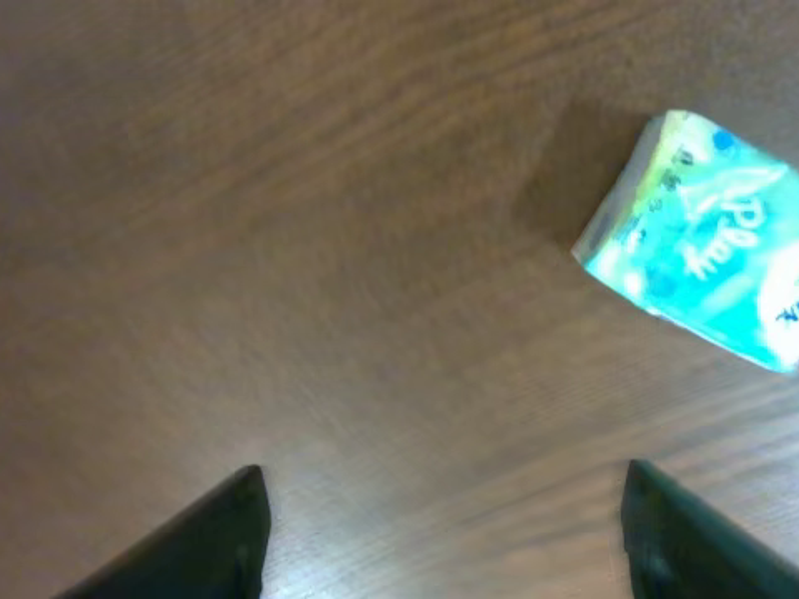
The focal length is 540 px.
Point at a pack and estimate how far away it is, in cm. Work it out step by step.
Pixel: (733, 258)
Edge pixels: (681, 326), (781, 161)
Size in pixels = sqrt((781 - 681)^2 + (326 - 161)^2) = 193 px
Actual size: about 5.4 cm
Depth = focal length * actual size / size in pixels = 540 * 5.4 / 193 = 15.1 cm
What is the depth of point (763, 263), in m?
0.157
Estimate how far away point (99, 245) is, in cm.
19.7
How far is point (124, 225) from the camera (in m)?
0.195
